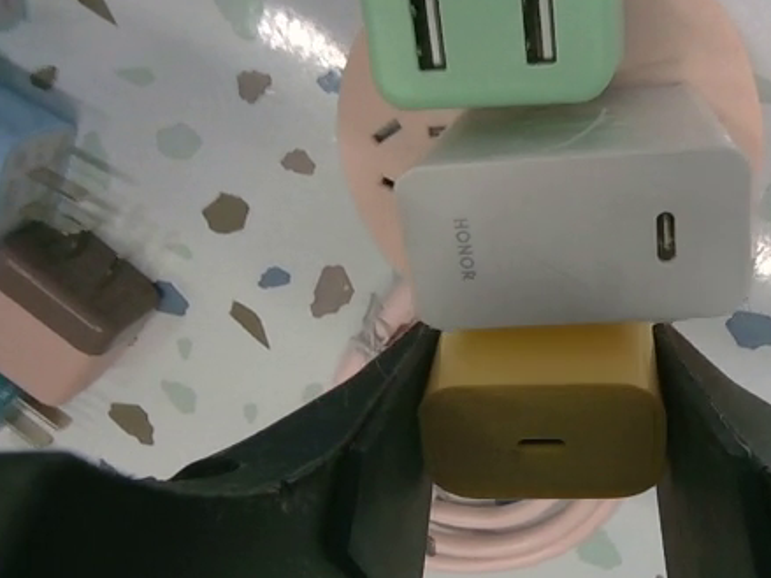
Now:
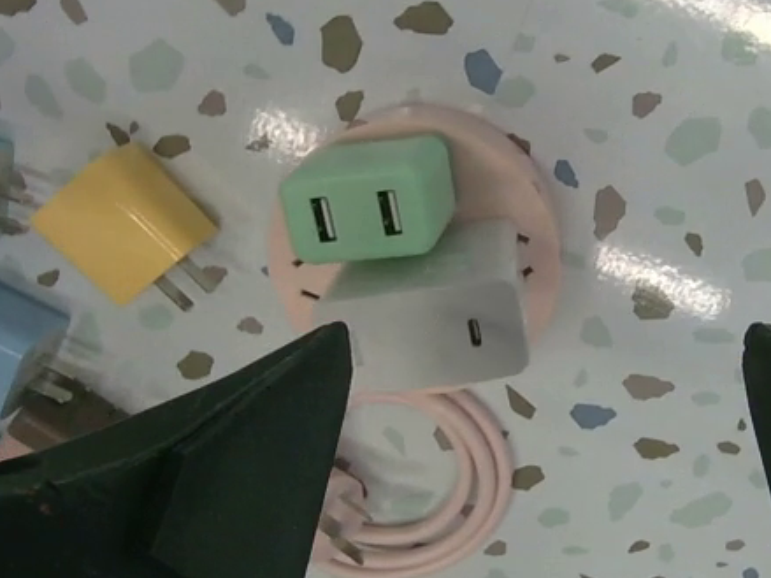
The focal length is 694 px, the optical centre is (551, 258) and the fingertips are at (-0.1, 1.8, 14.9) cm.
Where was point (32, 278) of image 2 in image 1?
[24, 75]
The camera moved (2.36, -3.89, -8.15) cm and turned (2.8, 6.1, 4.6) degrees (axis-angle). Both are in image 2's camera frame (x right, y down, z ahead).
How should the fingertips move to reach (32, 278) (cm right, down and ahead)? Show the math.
Match in image 1: (24, 75)
Lens distortion: small
Without the rotation = (24, 75) rotated by (-2.8, -6.1, -4.6) degrees = (-110, 145)
Shift in x = -110 − 32 = -142 px
Pixels from centre = -110 − 551 = -661 px
Depth = (focal length × move right − pixels from centre × move ahead) / shift = (694 × 2.36 − (-661) × (-8.15)) / (-142) = (1637.84 − 5387.15) / (-142) = -3749.31 / (-142) = 26.4 cm
Right of the camera ≈ -20.1 cm
Down from the camera ≈ 0.8 cm
From the fingertips = (right, down, depth) − fingertips = (-20.1, 0.8, 26.4) − (-0.1, 1.8, 14.9) = (-20.0, -1.0, 11.5) cm
Between the fingers? no
